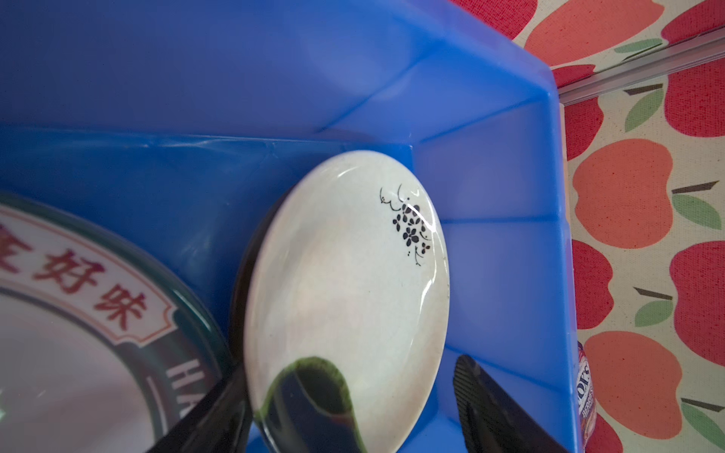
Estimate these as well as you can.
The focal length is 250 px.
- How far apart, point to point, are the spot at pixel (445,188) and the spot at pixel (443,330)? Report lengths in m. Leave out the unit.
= 0.095
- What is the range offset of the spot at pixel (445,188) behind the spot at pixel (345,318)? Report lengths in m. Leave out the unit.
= 0.050
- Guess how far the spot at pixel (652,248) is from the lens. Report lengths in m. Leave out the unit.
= 0.452
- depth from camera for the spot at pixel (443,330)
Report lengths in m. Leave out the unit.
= 0.180
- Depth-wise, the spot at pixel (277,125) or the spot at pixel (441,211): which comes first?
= spot at pixel (277,125)
